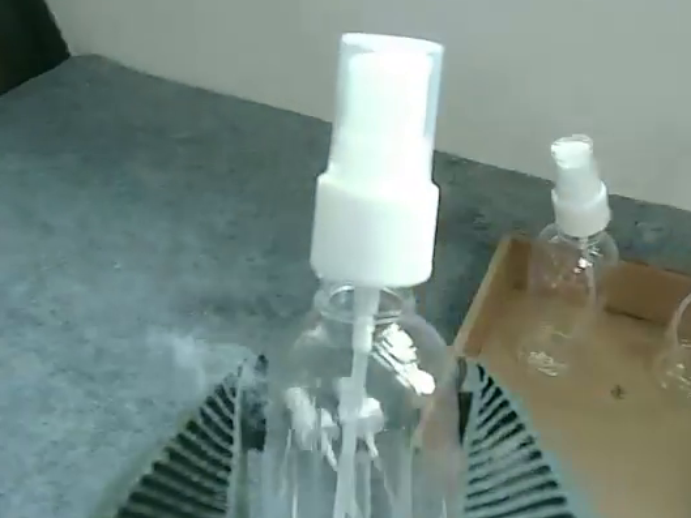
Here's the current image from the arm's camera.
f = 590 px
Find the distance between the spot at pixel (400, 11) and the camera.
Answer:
41.4 centimetres
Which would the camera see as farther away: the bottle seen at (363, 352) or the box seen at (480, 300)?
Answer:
the box
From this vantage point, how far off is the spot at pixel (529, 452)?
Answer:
9.3 centimetres
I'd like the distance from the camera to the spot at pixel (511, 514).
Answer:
8.4 centimetres
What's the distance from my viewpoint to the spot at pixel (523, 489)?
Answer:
8.7 centimetres
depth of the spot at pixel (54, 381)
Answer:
36.4 centimetres
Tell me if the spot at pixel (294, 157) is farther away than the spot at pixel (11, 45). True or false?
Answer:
false
